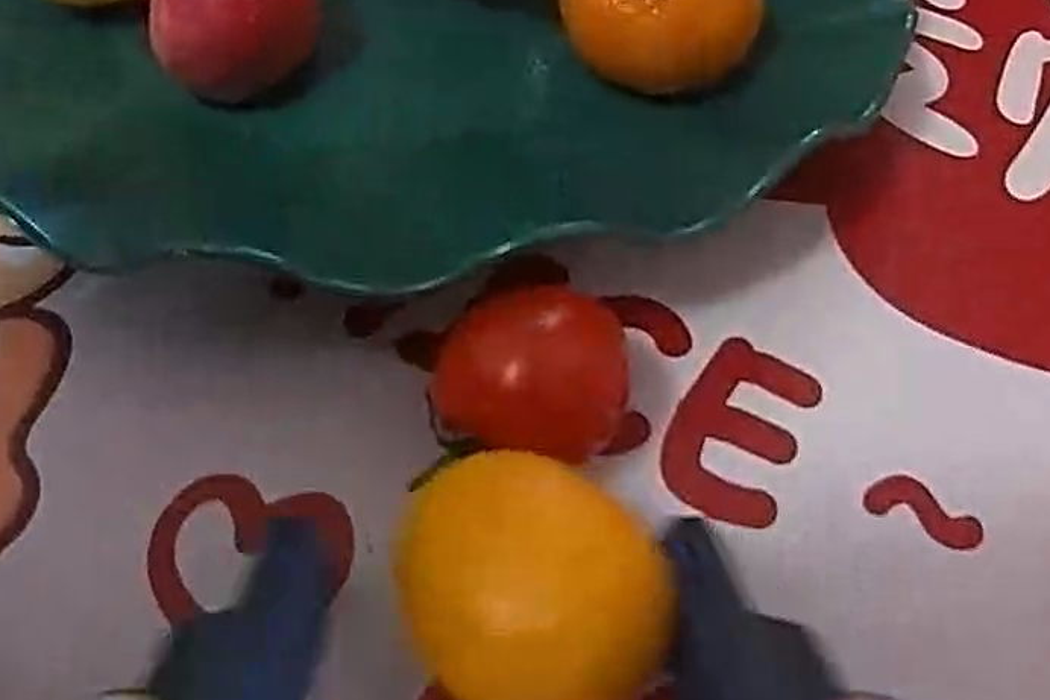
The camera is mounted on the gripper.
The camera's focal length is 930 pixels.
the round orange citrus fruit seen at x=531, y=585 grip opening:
4 cm
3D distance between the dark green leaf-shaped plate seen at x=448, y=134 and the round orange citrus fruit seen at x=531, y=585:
10 cm
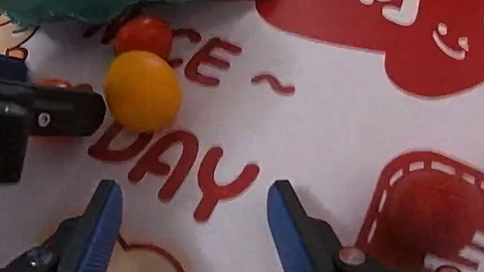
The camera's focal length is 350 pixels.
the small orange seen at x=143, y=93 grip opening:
3 cm
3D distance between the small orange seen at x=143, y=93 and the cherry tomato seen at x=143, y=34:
4 cm
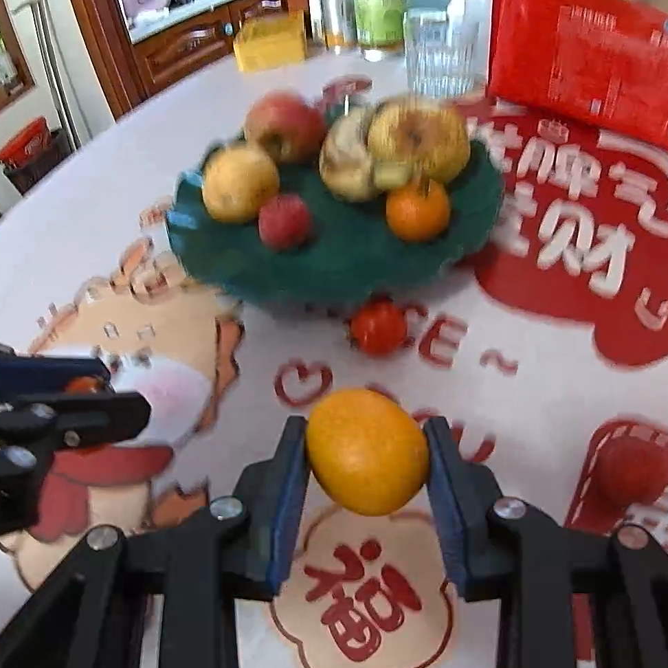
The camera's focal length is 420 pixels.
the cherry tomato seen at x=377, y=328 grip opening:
3 cm
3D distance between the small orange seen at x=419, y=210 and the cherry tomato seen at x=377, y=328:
8 cm
